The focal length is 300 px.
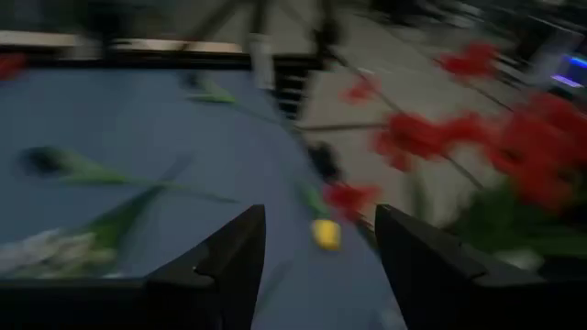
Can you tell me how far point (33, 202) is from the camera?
1.374 feet

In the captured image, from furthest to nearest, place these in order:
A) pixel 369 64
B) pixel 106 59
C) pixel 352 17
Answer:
pixel 352 17 > pixel 369 64 > pixel 106 59

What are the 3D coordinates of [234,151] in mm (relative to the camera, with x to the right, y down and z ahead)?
(-123, -32, 600)

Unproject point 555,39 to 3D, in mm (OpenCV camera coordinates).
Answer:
(3132, -1543, 3543)

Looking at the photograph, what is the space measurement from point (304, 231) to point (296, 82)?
2.008 feet

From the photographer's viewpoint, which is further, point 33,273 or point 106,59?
point 106,59

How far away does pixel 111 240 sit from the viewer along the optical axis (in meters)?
0.387

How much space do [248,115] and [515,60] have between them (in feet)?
15.447

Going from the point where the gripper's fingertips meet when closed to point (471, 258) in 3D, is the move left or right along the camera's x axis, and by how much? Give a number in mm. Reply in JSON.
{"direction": "right", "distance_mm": 29}

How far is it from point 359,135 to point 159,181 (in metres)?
1.972

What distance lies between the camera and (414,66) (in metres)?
3.775

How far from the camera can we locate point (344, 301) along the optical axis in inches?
16.53

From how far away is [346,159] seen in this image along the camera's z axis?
2028mm

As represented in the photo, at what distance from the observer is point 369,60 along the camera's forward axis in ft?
11.549

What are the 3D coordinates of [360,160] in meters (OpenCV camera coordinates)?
(0.454, -0.048, 2.061)

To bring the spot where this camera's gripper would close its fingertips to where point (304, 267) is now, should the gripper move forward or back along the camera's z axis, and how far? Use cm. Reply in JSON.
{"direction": "forward", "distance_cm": 33.5}

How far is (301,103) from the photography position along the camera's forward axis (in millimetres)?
1039

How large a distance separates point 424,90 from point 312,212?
326.4 centimetres

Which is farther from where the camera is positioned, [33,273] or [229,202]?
[229,202]

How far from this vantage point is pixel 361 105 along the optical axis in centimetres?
268.8

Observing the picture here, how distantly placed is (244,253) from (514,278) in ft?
0.196

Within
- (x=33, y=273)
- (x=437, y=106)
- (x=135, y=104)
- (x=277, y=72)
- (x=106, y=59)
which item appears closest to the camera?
(x=33, y=273)

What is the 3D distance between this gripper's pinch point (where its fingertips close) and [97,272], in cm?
37.1

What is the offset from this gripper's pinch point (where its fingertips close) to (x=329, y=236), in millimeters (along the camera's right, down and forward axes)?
(43, 87, 352)

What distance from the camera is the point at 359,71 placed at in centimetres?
321.4

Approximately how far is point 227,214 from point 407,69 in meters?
3.750

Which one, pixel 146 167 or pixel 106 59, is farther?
pixel 106 59
